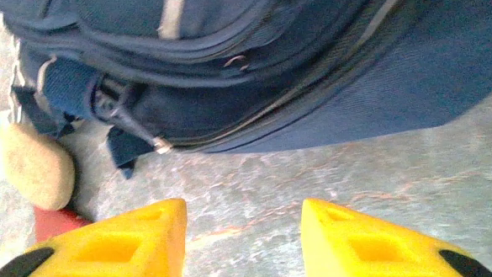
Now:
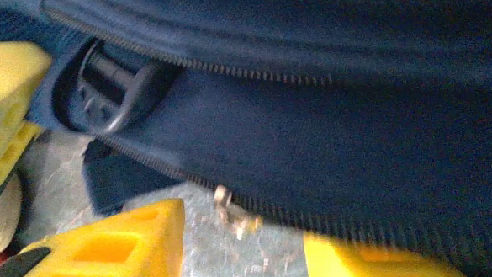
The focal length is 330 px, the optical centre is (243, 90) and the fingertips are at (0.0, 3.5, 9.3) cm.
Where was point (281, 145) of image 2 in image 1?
[194, 115]
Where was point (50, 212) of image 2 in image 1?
[94, 178]
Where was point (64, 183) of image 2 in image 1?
[101, 157]
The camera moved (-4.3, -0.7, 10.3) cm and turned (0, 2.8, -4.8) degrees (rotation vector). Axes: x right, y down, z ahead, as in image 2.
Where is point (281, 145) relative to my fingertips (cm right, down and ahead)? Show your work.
Match in image 1: (194, 115)
Lens distortion: small
With the camera's turn undone = (194, 115) rotated by (0, -2.8, 4.8) degrees = (175, 110)
Parallax in x = 175 - 281 = -106 px
Pixels from centre = 175 - 243 = -68 px
Depth = (focal length * move right - pixels from centre * move ahead) / parallax = (330 * (-4.3) - (-68) * 10.3) / (-106) = (-1419 - (-700.4)) / (-106) = -718.6 / (-106) = 6.8 cm
Right of the camera = (x - centre x) * depth / focal length = (281 - 243) * 6.8 / 330 = 0.8 cm
Down from the camera = (y - centre y) * depth / focal length = (145 - 90) * 6.8 / 330 = 1.1 cm
From the fingertips = (right, down, depth) - fingertips = (0.8, 1.1, 6.8) - (0.0, 3.5, 9.3) = (0.8, -2.4, -2.5) cm
Between the fingers? no
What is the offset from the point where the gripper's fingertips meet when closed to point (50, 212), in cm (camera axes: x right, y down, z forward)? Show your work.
Match in image 1: (94, 178)
Lens distortion: small
With the camera's turn undone = (94, 178) rotated by (0, -2.8, 4.8) degrees = (67, 166)
Parallax in y = 166 - 212 = -46 px
Pixels from centre = 166 - 90 = 76 px
Depth = (focal length * move down - pixels from centre * move ahead) / parallax = (330 * (-0.7) - 76 * 10.3) / (-46) = (-231 - 782.8) / (-46) = -1013.8 / (-46) = 22.0 cm
Right of the camera = (x - centre x) * depth / focal length = (50 - 243) * 22.0 / 330 = -12.9 cm
Down from the camera = (y - centre y) * depth / focal length = (212 - 90) * 22.0 / 330 = 8.1 cm
From the fingertips = (right, down, depth) - fingertips = (-12.9, 8.1, 22.0) - (0.0, 3.5, 9.3) = (-12.9, 4.6, 12.7) cm
Between the fingers? no
